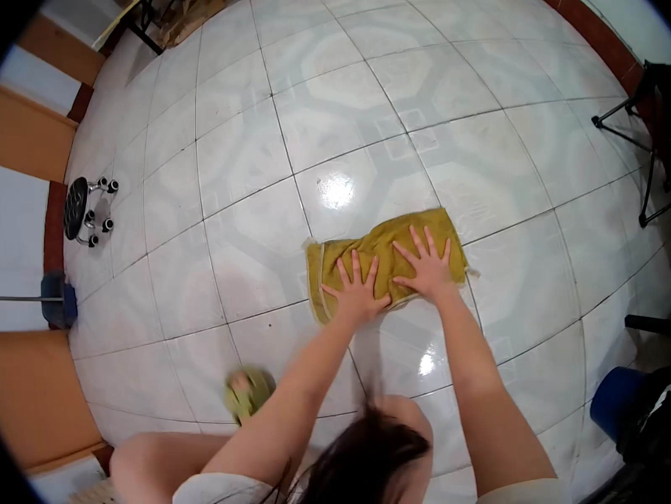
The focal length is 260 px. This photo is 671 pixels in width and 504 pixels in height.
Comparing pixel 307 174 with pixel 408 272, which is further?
pixel 307 174

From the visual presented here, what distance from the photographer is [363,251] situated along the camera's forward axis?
21.80 inches

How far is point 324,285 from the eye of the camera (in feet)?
1.872

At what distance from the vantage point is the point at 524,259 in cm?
49.0

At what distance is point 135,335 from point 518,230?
1.294 meters

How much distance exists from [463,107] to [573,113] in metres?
0.408

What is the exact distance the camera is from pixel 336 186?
0.594 m

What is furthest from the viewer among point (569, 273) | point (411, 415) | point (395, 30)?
point (395, 30)

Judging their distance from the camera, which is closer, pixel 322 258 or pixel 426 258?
pixel 426 258

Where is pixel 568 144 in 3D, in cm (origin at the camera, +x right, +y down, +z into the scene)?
(66.1, -30.9, 46.2)

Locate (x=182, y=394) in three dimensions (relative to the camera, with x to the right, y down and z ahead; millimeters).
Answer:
(-527, 481, 672)

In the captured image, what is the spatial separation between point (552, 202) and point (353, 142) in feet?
1.763

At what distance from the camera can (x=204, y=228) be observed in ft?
2.216

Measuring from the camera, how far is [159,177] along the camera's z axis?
29.45 inches

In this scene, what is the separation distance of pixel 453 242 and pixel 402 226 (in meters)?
0.117

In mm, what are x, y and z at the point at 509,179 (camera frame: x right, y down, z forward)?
(424, -180, 514)

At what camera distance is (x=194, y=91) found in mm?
763

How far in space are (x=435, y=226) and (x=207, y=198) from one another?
2.031 feet

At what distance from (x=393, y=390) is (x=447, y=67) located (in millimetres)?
883

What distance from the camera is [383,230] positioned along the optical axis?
21.46 inches

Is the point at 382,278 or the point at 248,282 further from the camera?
the point at 248,282

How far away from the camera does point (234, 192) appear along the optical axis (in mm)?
659

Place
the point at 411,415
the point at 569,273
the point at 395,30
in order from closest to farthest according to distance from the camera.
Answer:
1. the point at 411,415
2. the point at 569,273
3. the point at 395,30
